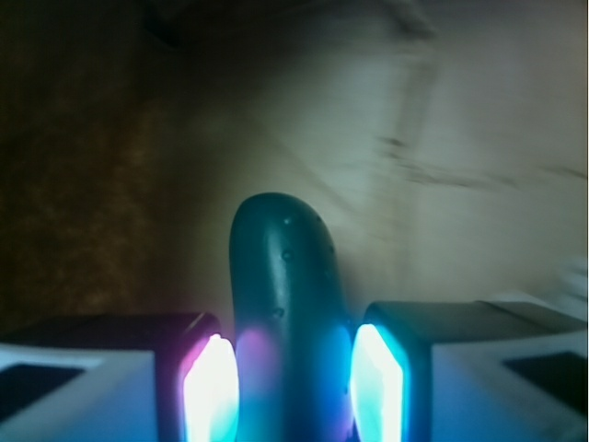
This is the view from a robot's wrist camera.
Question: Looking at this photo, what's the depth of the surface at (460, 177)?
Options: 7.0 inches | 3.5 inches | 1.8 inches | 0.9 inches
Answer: 3.5 inches

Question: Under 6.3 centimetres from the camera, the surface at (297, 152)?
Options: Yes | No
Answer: No

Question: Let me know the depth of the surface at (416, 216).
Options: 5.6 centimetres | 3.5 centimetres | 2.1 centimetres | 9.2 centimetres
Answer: 9.2 centimetres

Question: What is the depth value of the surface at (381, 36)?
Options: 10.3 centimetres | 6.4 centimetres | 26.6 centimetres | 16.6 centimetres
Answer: 10.3 centimetres

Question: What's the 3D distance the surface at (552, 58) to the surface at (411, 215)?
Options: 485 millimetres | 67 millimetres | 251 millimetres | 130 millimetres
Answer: 67 millimetres

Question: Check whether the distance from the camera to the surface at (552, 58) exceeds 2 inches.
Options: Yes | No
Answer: Yes

